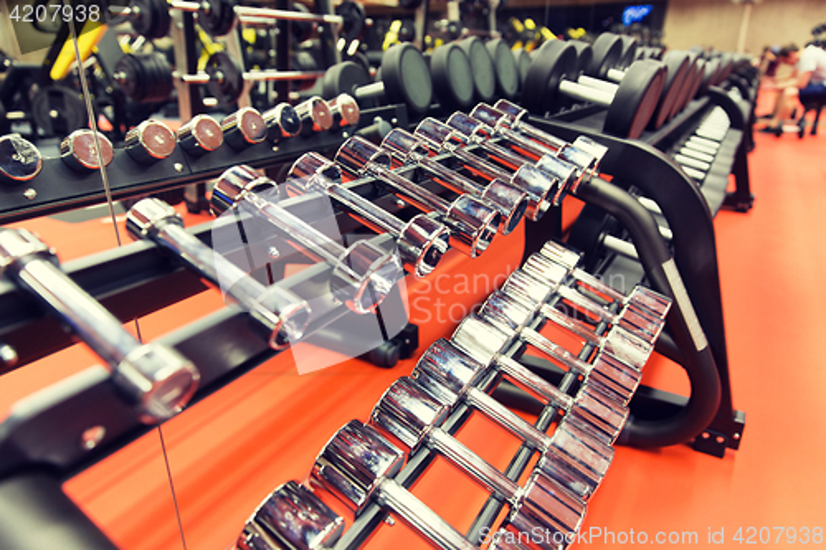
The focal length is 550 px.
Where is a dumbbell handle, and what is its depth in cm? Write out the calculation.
Pixel: (80, 311)
Edges: (27, 263), (128, 354)
Size in the image = √((128 − 27)² + (354 − 263)²) = 136 px
Actual size ≈ 9.5 cm
Distance from the camera = focal length × actual size / size in the image = 550 × 9.5 / 136 = 38.4 cm
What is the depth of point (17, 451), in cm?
44.6
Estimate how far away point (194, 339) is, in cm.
54.4
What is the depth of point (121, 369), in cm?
35.1
